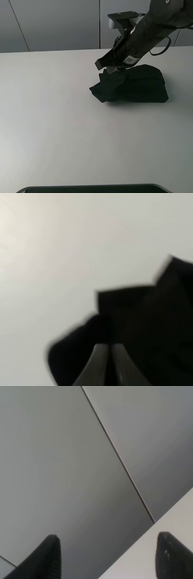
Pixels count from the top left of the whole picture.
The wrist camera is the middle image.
[request] Compute the depth of point (27, 254) in camera coordinates. In cm, please. No need to be exact.
[reply] Roughly 20 centimetres
[request] What's the distance from my viewpoint to point (78, 252), in cm? No need to be exact.
[reply] Roughly 19 centimetres
[request] Judging from the image, how far is point (29, 361) from point (16, 268), in cm? No need to be exact.
[reply] Roughly 9 centimetres
[request] distance point (48, 314) and point (78, 252)
In cm, please. No need to be exact.
[reply] Roughly 6 centimetres
